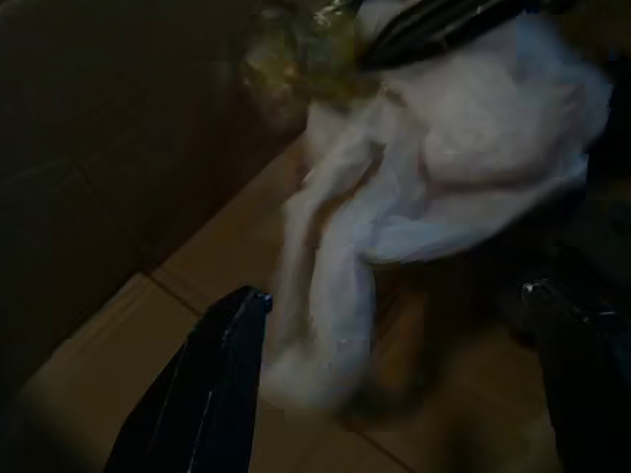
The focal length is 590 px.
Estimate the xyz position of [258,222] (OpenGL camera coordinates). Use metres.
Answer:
(-0.035, 0.009, -0.368)

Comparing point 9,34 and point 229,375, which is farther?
point 9,34

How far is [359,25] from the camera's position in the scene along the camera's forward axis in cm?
23.3

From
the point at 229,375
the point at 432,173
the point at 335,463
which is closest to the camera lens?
the point at 229,375

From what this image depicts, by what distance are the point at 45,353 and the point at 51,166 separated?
0.364 feet

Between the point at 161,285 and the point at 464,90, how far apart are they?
216 mm

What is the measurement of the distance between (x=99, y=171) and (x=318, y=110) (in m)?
0.129

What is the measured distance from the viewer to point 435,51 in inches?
8.57

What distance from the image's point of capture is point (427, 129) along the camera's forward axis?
207mm

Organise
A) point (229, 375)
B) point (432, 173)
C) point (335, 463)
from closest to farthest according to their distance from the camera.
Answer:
point (229, 375) < point (432, 173) < point (335, 463)

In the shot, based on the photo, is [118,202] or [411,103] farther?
[118,202]

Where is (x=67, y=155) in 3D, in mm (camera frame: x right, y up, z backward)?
(-119, 39, -286)

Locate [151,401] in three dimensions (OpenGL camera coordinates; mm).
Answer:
(-21, -22, -79)

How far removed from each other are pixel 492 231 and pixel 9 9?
8.34 inches

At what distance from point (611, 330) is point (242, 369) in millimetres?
54

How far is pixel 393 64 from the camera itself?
0.224 m

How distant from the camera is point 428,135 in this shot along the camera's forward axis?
20.6 cm

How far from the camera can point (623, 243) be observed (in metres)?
0.266

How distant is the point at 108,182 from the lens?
12.22 inches

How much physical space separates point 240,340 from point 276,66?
0.172 metres

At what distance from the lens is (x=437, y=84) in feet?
0.696

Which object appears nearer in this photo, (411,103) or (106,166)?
(411,103)

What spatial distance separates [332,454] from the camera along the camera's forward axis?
0.906 ft
